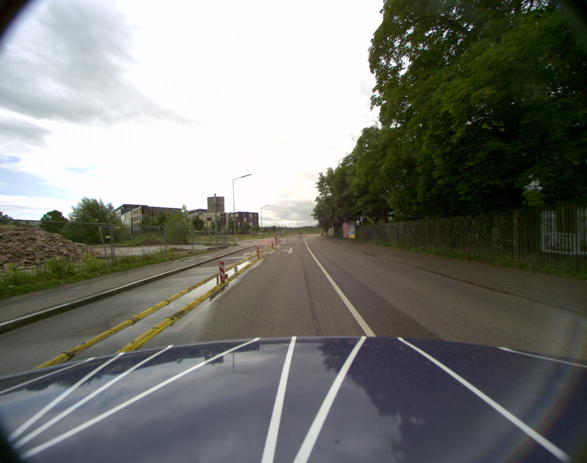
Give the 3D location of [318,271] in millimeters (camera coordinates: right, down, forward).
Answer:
(1005, 1566, 8659)

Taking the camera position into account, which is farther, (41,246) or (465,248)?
(41,246)

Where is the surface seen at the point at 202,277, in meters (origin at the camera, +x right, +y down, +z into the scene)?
(-3.74, 1.79, 8.35)

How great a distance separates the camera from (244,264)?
11405mm

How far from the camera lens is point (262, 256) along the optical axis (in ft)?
49.1

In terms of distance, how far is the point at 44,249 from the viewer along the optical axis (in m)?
11.4

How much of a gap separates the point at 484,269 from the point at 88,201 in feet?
177

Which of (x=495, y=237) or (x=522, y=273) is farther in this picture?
(x=495, y=237)

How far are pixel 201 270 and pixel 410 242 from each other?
42.8ft

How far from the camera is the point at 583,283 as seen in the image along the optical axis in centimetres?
506

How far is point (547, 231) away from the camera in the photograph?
6223 millimetres

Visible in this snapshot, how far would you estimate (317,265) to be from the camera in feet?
32.8

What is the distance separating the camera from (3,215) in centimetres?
3470

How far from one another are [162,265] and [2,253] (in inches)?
279

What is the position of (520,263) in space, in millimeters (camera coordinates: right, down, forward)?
(7691, 1009, 7004)

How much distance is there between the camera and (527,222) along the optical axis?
6.84m

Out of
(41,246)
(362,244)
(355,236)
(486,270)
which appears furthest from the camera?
(355,236)

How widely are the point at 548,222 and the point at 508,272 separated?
1826 millimetres

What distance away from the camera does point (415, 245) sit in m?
13.3

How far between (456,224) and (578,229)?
427cm

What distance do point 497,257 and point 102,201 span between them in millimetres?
52840

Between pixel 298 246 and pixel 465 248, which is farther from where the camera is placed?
pixel 298 246

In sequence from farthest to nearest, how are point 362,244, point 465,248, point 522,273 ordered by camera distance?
point 362,244 > point 465,248 > point 522,273
